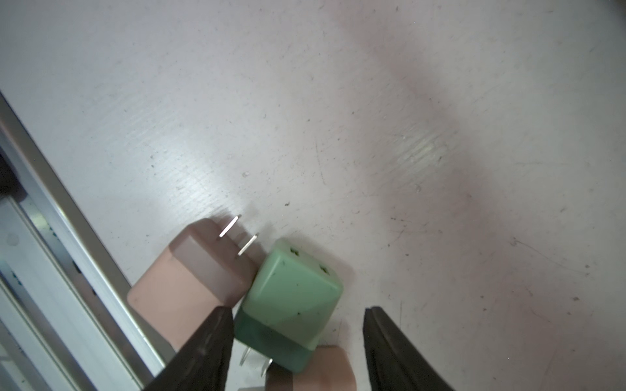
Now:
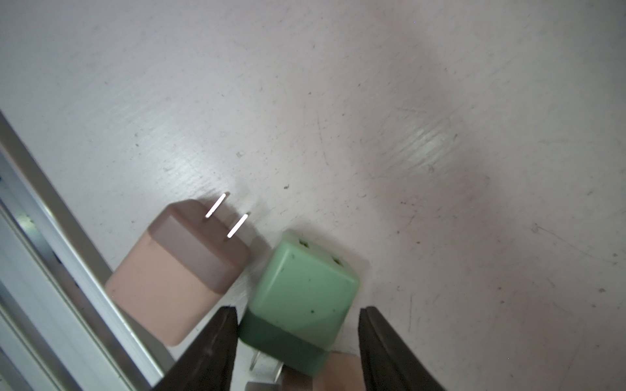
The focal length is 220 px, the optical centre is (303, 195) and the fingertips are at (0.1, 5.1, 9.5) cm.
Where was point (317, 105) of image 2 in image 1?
[315, 131]
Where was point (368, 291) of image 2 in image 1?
[357, 299]
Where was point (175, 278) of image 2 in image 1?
[191, 291]
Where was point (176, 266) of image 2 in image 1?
[192, 280]
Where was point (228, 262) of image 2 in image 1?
[238, 278]
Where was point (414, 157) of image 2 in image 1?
[403, 178]
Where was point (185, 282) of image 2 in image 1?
[199, 295]
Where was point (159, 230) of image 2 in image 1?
[178, 248]
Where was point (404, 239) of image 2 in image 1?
[394, 252]
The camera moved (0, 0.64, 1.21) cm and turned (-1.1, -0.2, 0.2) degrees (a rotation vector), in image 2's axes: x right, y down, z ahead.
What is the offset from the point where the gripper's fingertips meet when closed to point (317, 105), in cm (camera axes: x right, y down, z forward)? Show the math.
Match in image 1: (315, 131)
Lens distortion: small
Without the rotation = (315, 131) rotated by (1.1, 0.2, -0.2) degrees = (316, 126)
Disparity in y = 126 − 105 = 21 px
Pixels from centre = 126 − 195 = -69 px
Depth = (focal length × move down − pixels from centre × move ahead) / disparity = (220 × 0.64 − (-69) × 1.21) / 21 = (140.8 − (-83.49)) / 21 = 224.29 / 21 = 10.7 cm
Right of the camera ≈ 0.7 cm
Down from the camera ≈ -4.1 cm
Offset = (right, down, depth) − fingertips = (0.7, -4.1, 10.7) − (0.1, 5.1, 9.5) = (0.6, -9.2, 1.2) cm
If I closed now, would that point be between the fingertips? no
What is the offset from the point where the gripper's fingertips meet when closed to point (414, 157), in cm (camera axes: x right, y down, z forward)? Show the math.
Match in image 1: (403, 178)
Lens distortion: small, but non-square pixels can throw off triangulation
Estimated depth ≈ 11.8 cm
Right of the camera = (x − centre x) × depth / focal length = (414 − 303) × 11.8 / 220 = 6.0 cm
Down from the camera = (y − centre y) × depth / focal length = (157 − 195) × 11.8 / 220 = -2.0 cm
Offset = (right, down, depth) − fingertips = (6.0, -2.0, 11.8) − (0.1, 5.1, 9.5) = (5.9, -7.1, 2.3) cm
If I closed now, would that point be between the fingertips? no
